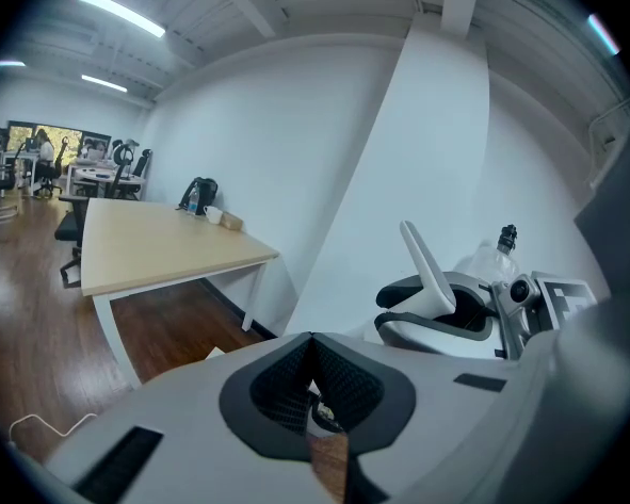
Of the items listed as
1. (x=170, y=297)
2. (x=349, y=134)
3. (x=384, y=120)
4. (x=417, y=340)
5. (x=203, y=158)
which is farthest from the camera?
(x=203, y=158)

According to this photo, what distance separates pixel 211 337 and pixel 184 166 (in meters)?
1.978

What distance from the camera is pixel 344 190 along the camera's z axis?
0.925 meters

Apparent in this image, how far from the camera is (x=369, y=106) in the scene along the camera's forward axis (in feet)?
2.633

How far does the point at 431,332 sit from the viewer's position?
0.083 metres

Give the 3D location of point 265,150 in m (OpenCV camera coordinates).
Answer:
(-0.380, -0.788, 1.093)

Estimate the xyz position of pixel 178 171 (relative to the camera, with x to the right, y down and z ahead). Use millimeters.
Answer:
(-1797, -1065, 1587)

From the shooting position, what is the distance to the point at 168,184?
1.701 m

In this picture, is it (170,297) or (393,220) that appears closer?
(393,220)

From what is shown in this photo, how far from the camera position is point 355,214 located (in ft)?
2.281

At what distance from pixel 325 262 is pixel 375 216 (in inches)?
12.27

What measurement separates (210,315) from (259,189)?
1150mm

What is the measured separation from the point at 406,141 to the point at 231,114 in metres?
1.661

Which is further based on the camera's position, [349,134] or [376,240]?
[349,134]

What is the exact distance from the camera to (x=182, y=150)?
5.075ft

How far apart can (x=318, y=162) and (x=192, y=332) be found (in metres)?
1.530

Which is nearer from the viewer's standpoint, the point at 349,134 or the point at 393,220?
the point at 393,220

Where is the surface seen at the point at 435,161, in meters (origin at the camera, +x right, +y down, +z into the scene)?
(0.530, -0.396, 0.551)

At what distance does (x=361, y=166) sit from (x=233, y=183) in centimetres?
109.2

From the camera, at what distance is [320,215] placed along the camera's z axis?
0.996 meters

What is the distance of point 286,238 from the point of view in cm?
109.9

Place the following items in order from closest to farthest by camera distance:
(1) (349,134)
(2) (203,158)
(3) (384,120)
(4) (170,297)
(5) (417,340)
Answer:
(5) (417,340), (3) (384,120), (1) (349,134), (4) (170,297), (2) (203,158)

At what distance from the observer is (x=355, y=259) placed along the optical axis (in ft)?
2.345
